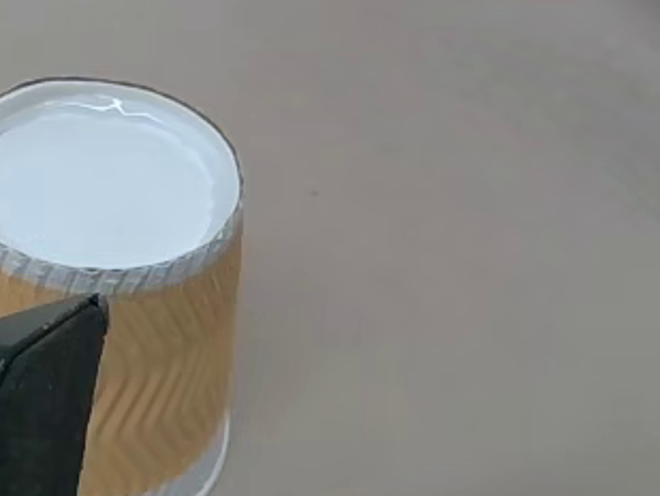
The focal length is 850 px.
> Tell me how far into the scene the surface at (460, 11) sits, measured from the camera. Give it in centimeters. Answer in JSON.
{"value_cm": 40.6}
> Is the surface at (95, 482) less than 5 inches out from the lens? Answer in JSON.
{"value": false}
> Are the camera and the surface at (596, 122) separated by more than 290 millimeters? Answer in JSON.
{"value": true}
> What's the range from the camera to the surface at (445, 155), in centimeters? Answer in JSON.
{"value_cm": 32.5}
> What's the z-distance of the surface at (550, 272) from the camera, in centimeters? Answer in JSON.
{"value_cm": 29.3}
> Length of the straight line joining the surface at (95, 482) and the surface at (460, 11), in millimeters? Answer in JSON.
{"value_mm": 308}
